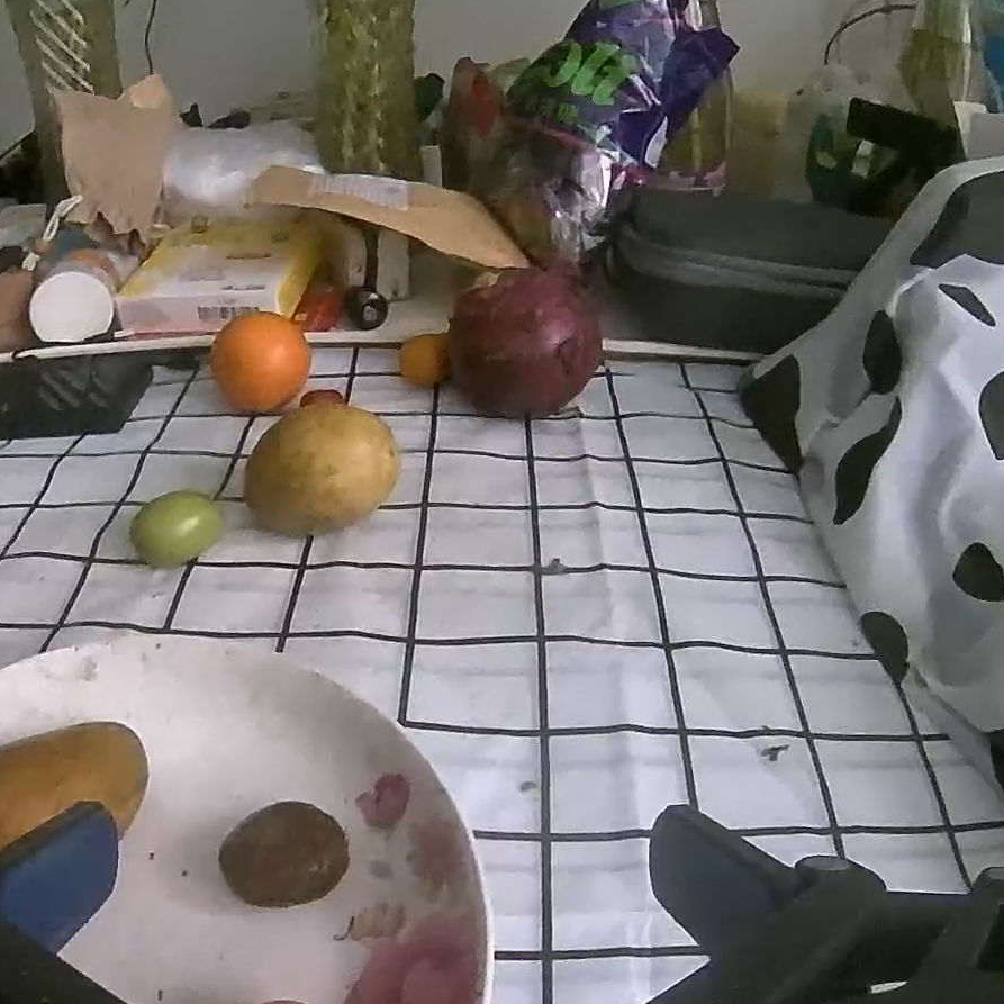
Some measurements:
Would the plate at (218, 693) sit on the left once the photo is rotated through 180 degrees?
No
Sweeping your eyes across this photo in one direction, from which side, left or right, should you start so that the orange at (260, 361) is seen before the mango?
Right
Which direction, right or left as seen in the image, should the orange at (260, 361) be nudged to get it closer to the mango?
Left
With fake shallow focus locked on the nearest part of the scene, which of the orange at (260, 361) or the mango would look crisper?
The mango
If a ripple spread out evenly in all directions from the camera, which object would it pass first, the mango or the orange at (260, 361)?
The mango
